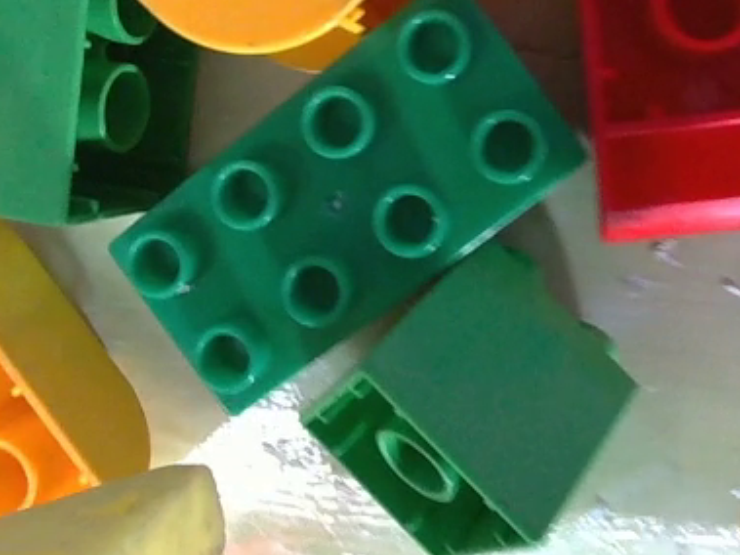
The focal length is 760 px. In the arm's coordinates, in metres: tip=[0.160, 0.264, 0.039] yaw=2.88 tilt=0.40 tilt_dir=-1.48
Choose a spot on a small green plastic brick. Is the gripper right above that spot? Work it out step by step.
Small green plastic brick: pixel (473, 401)
Where the gripper would land: (485, 486)
Gap right in the image: about -0.002 m
Gap up in the image: about 0.010 m
Image right, in the arm's axes = (cos(yaw), sin(yaw)) = (cos(2.88), sin(2.88)) = (-0.966, 0.259)
Image up, in the arm's axes = (-sin(yaw), cos(yaw)) = (-0.259, -0.966)
Move = gap right * image right + gap up * image up = -0.002 * (-0.966, 0.259) + 0.010 * (-0.259, -0.966) = (-0.001, -0.010) m
Target = tip + move = (0.160, 0.264) + (-0.001, -0.010) = (0.159, 0.254) m
Length of the move = sqrt((-0.001)^2 + (-0.010)^2) = 0.010 m
Lined up (within 0.02 m)? 0.010 < 0.02, so yes
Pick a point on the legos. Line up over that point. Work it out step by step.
Legos: pixel (350, 215)
Where the gripper would land: (485, 486)
Gap right in the image: about -0.018 m
Gap up in the image: about 0.033 m
Image right, in the arm's axes = (cos(yaw), sin(yaw)) = (cos(2.88), sin(2.88)) = (-0.966, 0.259)
Image up, in the arm's axes = (-sin(yaw), cos(yaw)) = (-0.259, -0.966)
Move = gap right * image right + gap up * image up = -0.018 * (-0.966, 0.259) + 0.033 * (-0.259, -0.966) = (0.009, -0.037) m
Target = tip + move = (0.160, 0.264) + (0.009, -0.037) = (0.169, 0.227) m
Length of the move = sqrt(0.009^2 + (-0.037)^2) = 0.038 m
Lined up already (within 0.02 m)? 0.038 >= 0.02, so no
